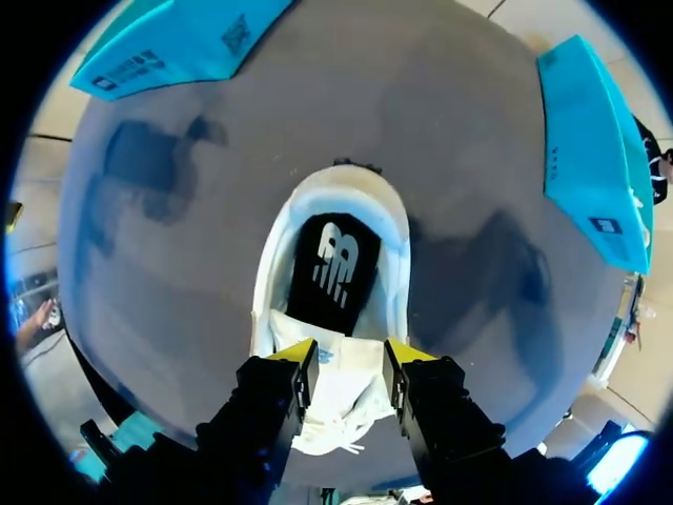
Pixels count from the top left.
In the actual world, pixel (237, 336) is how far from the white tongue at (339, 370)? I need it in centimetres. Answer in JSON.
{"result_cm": 15.0}

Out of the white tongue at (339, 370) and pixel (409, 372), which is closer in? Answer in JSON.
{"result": "pixel (409, 372)"}

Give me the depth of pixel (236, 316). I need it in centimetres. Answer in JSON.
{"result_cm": 20.4}

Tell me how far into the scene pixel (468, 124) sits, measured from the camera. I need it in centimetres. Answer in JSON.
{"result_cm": 18.5}

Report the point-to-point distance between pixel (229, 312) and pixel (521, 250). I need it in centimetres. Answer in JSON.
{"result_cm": 34.1}

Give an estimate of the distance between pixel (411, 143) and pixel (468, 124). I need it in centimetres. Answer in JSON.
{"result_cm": 7.9}

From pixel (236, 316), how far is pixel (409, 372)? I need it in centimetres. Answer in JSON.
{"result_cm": 19.2}

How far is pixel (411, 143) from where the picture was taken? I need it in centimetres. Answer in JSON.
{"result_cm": 18.6}

